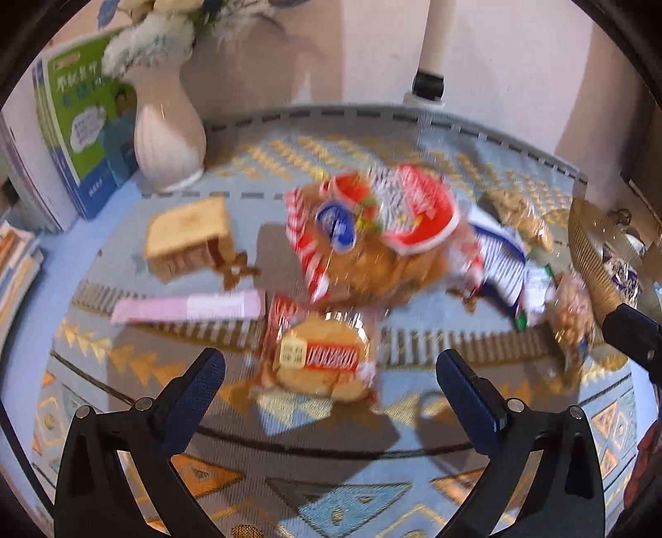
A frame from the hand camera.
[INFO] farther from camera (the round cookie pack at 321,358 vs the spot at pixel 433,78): The spot at pixel 433,78
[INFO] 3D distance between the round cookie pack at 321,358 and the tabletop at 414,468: 94 millimetres
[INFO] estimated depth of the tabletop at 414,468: 116 millimetres
